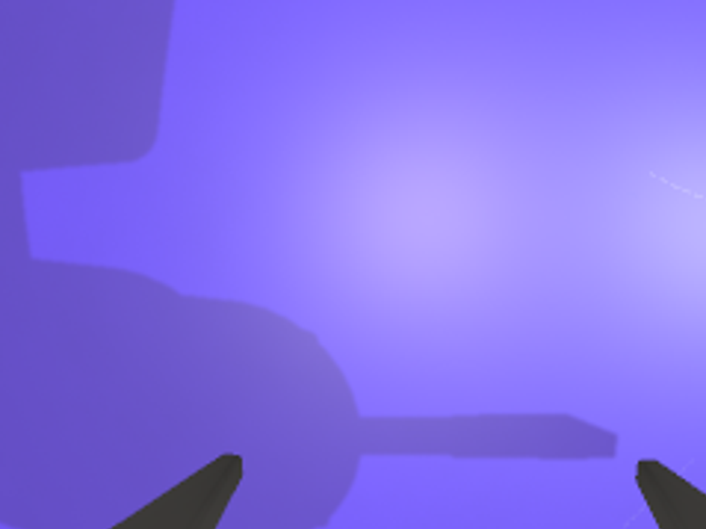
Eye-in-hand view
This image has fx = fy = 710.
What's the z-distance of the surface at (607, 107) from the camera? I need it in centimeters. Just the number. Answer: 14.3
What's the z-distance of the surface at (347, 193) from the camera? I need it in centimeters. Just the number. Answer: 15.2
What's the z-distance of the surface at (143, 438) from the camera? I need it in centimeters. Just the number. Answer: 16.6
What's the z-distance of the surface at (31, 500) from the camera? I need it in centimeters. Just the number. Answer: 17.2
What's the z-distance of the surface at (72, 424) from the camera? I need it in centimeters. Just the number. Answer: 16.7
